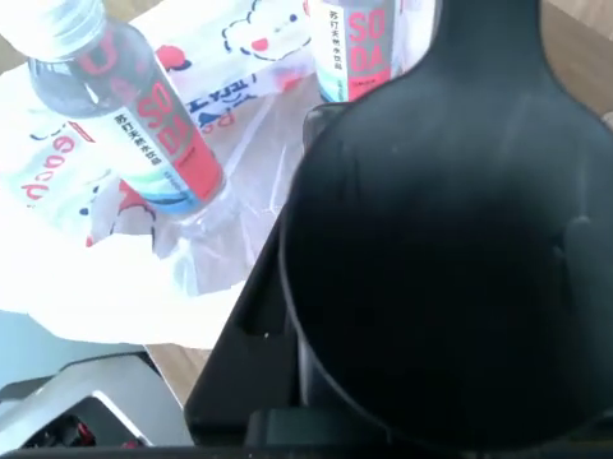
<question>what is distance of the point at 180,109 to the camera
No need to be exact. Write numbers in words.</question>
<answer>twenty-four centimetres</answer>
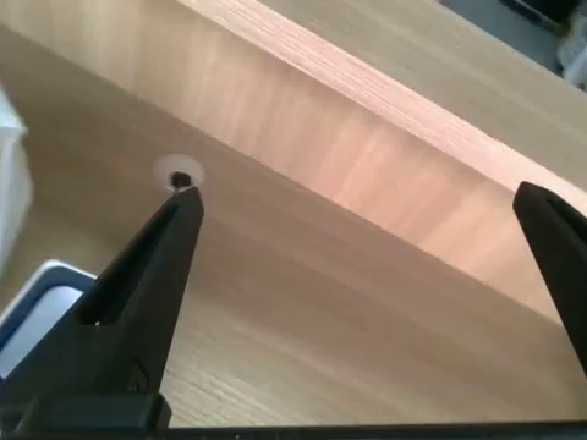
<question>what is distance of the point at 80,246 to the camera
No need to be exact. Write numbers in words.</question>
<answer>forty-one centimetres</answer>
